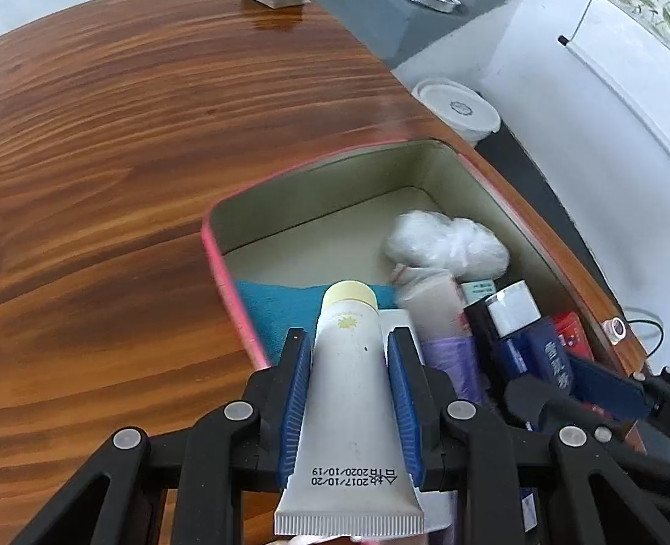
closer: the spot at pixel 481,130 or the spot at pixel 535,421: spot at pixel 535,421
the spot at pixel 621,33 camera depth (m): 0.64
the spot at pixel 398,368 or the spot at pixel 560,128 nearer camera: spot at pixel 398,368
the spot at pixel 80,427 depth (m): 0.17
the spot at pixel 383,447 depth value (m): 0.09
